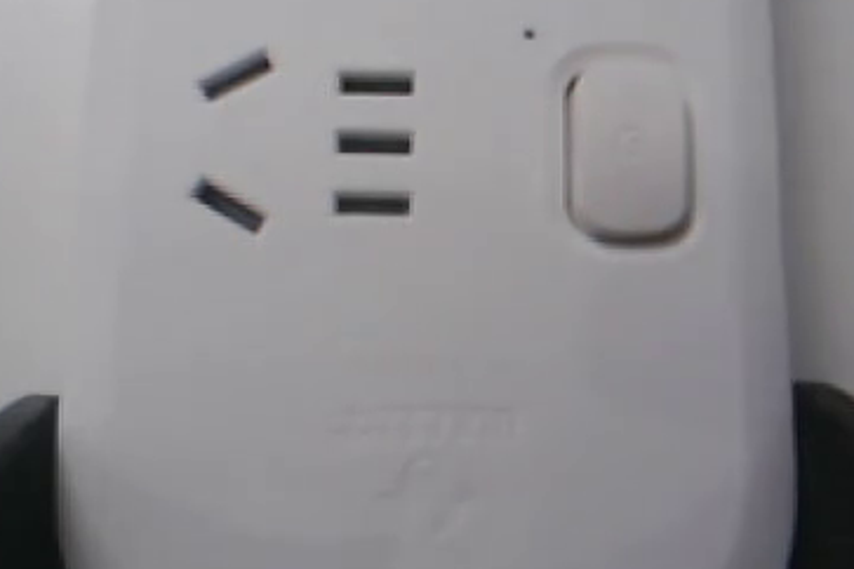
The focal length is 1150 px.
After rotating the frame by 180°, which direction from the power strip, left or right, would you look to find the switch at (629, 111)? left
A puck slides from the switch horizontally toward the left border of the image. Will it go over the image's central vertical line? yes
